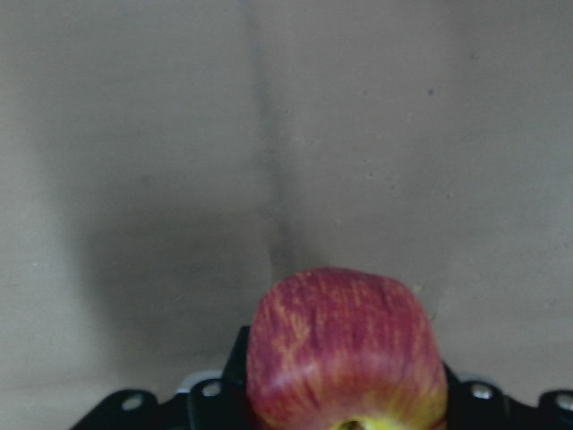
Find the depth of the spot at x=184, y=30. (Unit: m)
0.143 m
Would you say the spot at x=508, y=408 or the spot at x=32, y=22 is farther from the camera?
The spot at x=32, y=22
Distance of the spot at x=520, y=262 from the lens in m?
0.159 m
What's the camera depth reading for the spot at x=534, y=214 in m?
0.155 m
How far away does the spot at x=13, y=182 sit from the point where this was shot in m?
0.156 m
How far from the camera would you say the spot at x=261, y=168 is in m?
0.153 m
